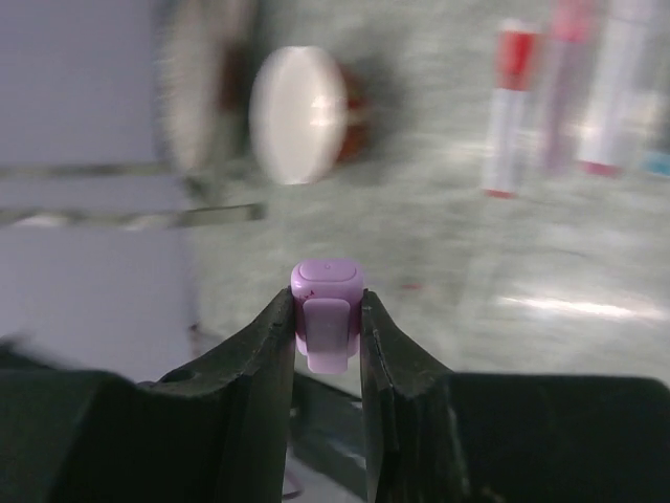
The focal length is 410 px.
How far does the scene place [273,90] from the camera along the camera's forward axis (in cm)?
39.1

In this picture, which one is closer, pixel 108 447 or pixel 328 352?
pixel 108 447

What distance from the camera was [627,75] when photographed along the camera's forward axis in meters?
0.223

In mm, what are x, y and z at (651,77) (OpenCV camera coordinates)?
(163, -91, 215)

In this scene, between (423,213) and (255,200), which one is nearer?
(423,213)

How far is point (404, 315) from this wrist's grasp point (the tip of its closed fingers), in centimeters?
24.0

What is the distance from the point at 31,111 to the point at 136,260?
0.290m

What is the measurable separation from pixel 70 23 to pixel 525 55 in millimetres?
759

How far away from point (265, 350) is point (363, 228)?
317mm

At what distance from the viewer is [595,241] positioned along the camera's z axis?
0.247m

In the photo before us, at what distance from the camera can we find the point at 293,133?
0.409 m

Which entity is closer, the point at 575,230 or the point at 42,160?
the point at 575,230

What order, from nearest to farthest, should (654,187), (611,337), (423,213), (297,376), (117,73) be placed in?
(654,187) < (611,337) < (423,213) < (297,376) < (117,73)

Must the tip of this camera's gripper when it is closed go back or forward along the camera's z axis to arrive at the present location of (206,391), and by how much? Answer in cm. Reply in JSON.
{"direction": "back", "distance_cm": 9.1}

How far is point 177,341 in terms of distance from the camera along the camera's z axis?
0.812 meters

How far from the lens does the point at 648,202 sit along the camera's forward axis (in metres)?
0.224

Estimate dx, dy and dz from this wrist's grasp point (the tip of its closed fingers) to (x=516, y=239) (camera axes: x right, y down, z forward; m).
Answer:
(0.126, -0.025, 0.136)

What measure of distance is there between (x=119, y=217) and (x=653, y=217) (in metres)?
0.485

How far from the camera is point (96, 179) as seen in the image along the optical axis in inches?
28.23

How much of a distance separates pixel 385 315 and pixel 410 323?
0.874 ft

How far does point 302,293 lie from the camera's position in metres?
0.130

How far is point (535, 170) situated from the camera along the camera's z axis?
268 millimetres

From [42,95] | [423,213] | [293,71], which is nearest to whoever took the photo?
[423,213]

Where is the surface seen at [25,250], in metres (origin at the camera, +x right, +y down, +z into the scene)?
(-0.513, 0.003, 0.658)

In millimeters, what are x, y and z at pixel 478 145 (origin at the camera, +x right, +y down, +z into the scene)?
(98, -75, 296)

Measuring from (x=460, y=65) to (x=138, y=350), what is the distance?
739 millimetres

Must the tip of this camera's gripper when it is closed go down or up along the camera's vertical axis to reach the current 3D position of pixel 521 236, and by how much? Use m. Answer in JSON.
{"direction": "up", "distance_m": 0.027}
